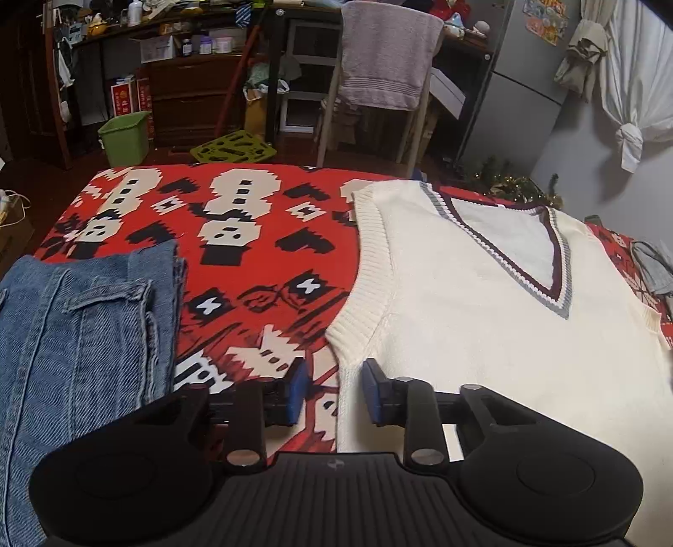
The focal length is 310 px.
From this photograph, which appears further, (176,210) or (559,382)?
(176,210)

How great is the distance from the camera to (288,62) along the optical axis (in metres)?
1.222

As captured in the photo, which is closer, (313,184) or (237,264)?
(237,264)

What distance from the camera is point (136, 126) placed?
1056mm

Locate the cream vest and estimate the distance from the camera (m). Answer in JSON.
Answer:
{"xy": [484, 337], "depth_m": 0.200}

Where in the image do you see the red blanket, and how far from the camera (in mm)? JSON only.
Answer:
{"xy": [253, 253], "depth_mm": 229}

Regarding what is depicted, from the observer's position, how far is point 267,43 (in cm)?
104.3

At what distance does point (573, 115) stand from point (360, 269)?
1.820 meters

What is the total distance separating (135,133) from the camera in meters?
1.076

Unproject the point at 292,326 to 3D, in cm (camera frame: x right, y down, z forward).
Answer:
(-2.8, 2.1, 19.2)

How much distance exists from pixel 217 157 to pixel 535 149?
1.645 metres

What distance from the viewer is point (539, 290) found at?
9.63 inches

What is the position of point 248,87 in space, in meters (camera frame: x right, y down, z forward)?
(-0.409, -0.954, 1.185)

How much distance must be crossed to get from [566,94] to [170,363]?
1.920 m

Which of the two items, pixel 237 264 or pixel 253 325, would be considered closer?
pixel 253 325

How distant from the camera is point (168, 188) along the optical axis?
10.63 inches

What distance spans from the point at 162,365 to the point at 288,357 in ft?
0.238

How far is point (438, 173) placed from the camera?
4.871 ft

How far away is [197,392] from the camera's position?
8.6 centimetres
